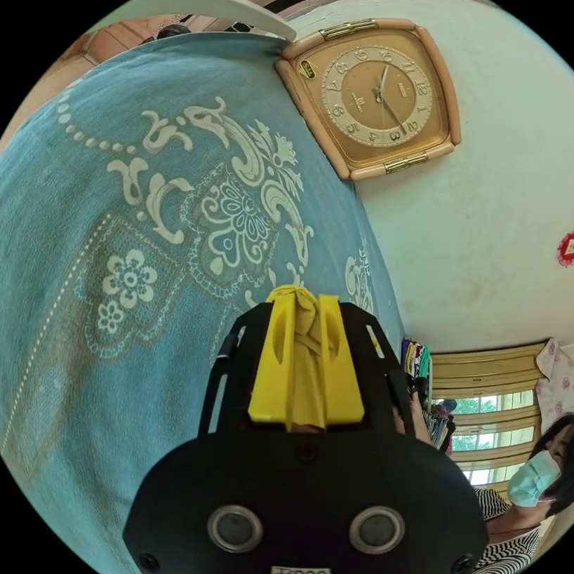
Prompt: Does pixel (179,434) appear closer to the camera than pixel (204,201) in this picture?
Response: Yep

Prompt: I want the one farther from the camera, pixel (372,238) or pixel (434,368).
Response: Pixel (434,368)

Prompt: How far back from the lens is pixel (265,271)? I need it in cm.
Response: Approximately 25.5 cm

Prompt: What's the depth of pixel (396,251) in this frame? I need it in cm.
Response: Approximately 89.3 cm

